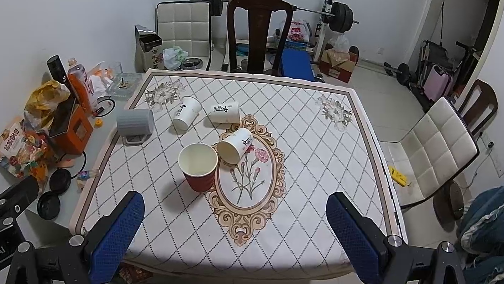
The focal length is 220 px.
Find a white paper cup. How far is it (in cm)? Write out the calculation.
Position in the image: (231, 149)
Opposite edges: (223, 159), (245, 128)
Apparent size = sqrt((245 - 223)^2 + (159 - 128)^2) = 38 px
True size ≈ 10.7 cm
Depth = focal length * true size / apparent size = 220 * 10.7 / 38 = 61.9 cm
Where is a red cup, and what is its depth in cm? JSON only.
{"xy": [197, 159], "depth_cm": 49.1}
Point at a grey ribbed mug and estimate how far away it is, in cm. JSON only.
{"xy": [136, 123], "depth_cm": 59.9}
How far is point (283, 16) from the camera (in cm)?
211.2
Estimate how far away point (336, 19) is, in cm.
185.5
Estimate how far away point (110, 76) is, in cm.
81.3
